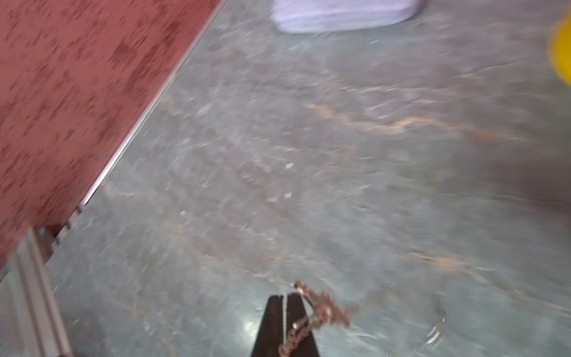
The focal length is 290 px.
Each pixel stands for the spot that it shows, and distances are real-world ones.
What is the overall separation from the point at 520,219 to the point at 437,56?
14.3 cm

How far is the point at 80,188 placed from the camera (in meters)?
0.493

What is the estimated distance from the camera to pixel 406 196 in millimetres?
247

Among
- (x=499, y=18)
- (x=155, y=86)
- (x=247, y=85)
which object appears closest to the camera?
(x=499, y=18)

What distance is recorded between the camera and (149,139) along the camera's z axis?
40.0cm

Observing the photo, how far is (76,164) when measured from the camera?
46.4cm

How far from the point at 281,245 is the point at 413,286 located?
11.7 cm

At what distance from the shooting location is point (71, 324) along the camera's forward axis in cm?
38.2

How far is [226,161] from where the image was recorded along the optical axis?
1.098 feet

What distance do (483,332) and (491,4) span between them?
25.2 cm

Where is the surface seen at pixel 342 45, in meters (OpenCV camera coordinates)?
(0.062, -0.136, 0.302)

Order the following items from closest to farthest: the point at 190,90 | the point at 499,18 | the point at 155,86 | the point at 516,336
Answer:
the point at 516,336 < the point at 499,18 < the point at 190,90 < the point at 155,86

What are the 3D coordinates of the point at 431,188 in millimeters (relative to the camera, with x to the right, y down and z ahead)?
(120, 7, 240)

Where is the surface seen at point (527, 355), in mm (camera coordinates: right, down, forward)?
(156, 105, 199)

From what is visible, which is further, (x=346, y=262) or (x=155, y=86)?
(x=155, y=86)

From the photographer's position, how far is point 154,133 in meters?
0.397

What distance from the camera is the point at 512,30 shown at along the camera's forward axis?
0.778 feet

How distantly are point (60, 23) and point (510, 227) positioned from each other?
0.517 m

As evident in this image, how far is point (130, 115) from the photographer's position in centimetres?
48.2

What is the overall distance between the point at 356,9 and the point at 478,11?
0.356ft

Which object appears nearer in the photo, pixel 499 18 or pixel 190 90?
pixel 499 18

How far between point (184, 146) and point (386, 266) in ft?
0.890
